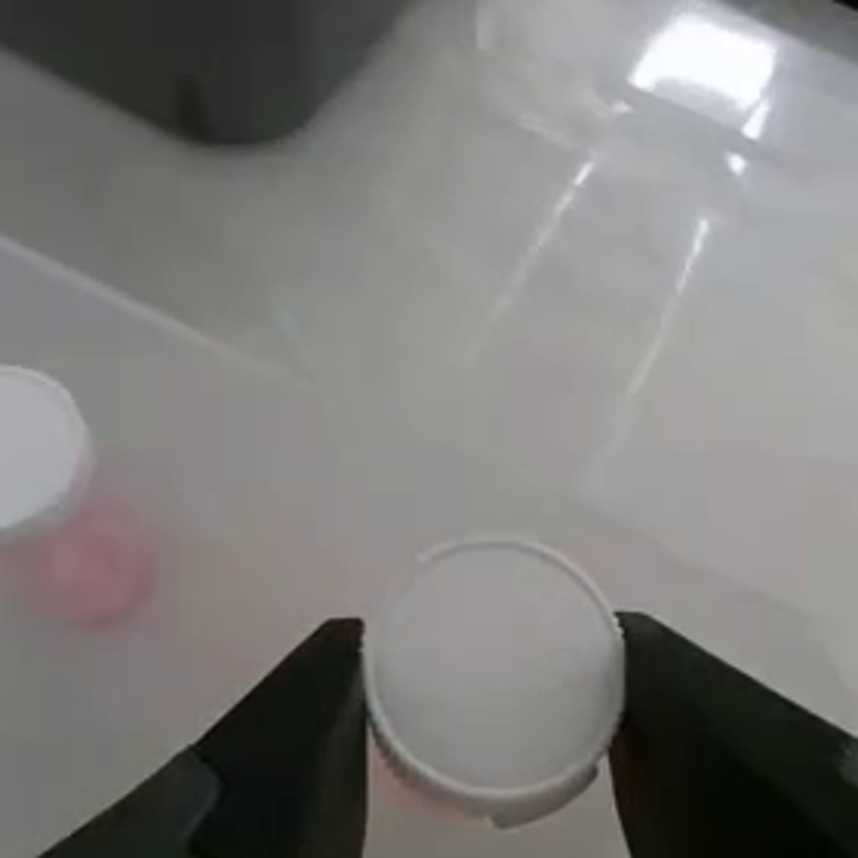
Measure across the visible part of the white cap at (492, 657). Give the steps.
Real size ~ 2.7 cm
Edge pixels: (492, 539), (492, 819)
Apparent size = 819 - 539 = 280 px
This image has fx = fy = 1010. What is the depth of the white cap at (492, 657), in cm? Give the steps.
Depth = focal length * real size / apparent size = 1010 * 2.7 / 280 = 9.7 cm
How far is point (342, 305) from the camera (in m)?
0.23
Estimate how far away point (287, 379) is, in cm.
22.2
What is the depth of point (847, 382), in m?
0.23
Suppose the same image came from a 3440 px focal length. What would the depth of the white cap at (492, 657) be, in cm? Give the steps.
Depth = focal length * real size / apparent size = 3440 * 2.7 / 280 = 33.2 cm
